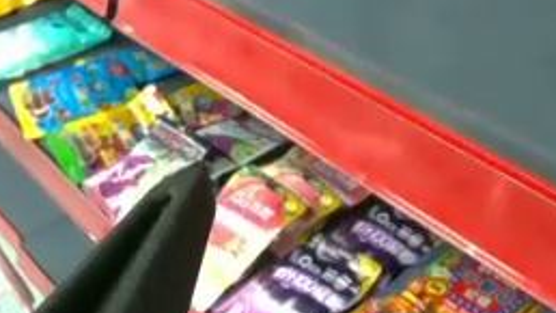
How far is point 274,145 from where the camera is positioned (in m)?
0.967

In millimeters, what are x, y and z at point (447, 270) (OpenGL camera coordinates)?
(171, -116, -702)

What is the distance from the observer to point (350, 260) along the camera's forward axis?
0.769 meters

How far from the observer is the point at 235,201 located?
0.845 m

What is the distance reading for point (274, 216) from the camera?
80.9 cm

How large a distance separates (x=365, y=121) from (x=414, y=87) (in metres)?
0.026

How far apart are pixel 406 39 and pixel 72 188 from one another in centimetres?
71.6

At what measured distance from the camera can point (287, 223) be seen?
80.1 cm

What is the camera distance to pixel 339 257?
77.6 cm

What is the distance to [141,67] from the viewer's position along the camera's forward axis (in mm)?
1140

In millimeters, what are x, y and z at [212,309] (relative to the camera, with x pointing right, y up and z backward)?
(-66, -162, -769)

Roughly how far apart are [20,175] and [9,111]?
0.549 metres

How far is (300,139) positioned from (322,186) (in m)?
0.531

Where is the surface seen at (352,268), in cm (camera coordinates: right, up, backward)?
(8.0, -12.0, -75.6)

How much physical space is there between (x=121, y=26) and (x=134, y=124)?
584 mm

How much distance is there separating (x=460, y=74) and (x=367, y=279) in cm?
47.4

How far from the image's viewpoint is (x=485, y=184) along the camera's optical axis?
0.845 ft

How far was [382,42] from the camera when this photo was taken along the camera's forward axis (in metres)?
0.322
